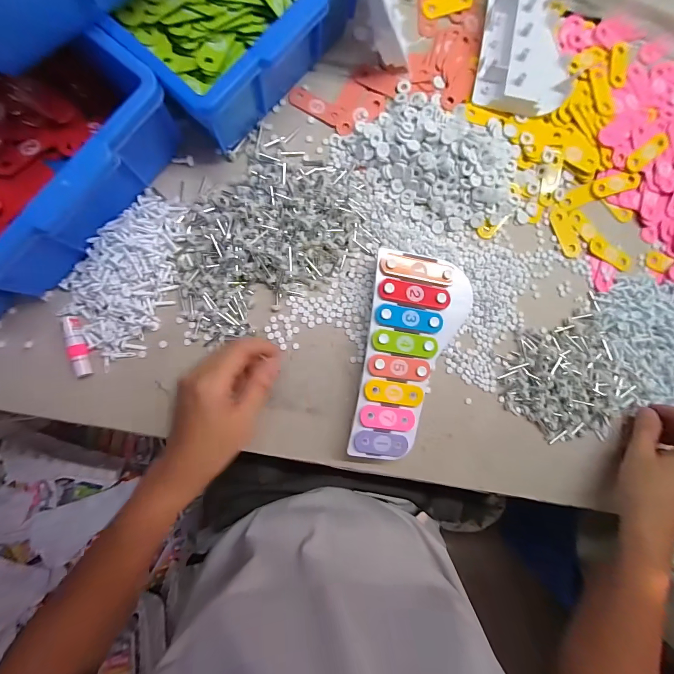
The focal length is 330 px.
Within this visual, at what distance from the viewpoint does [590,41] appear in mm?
422

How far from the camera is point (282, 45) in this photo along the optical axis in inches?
12.19

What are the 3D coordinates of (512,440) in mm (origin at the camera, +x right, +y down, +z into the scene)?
(218, 129, 407)

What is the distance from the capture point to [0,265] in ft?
0.930

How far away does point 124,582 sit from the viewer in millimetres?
298

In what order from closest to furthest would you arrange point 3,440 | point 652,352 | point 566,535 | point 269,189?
point 269,189 → point 652,352 → point 3,440 → point 566,535

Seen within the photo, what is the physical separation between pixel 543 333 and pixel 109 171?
501 mm

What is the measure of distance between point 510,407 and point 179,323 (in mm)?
407

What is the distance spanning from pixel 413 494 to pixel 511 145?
465mm

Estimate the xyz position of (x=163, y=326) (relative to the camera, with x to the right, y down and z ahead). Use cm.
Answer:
(-19.8, -1.2, 37.4)

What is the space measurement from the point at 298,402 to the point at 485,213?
323mm

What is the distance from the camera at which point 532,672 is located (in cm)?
96.2

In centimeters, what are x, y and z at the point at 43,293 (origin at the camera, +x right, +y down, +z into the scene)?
(-31.6, -4.7, 35.3)

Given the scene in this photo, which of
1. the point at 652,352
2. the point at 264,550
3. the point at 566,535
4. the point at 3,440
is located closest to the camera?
the point at 264,550

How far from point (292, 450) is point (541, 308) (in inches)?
13.95

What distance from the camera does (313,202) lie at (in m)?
0.381

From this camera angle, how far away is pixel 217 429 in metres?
0.274

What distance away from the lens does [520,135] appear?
1.310 feet

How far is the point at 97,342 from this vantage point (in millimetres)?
360

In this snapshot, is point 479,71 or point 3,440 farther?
point 3,440

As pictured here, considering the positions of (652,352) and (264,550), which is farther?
(652,352)

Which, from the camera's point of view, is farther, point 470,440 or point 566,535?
point 566,535

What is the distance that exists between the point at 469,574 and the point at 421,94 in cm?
135.9
